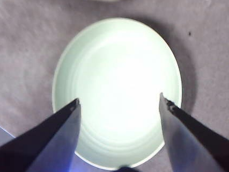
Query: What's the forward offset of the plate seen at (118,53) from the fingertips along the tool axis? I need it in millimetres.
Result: around 211 millimetres
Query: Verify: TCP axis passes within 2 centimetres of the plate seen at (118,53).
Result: no
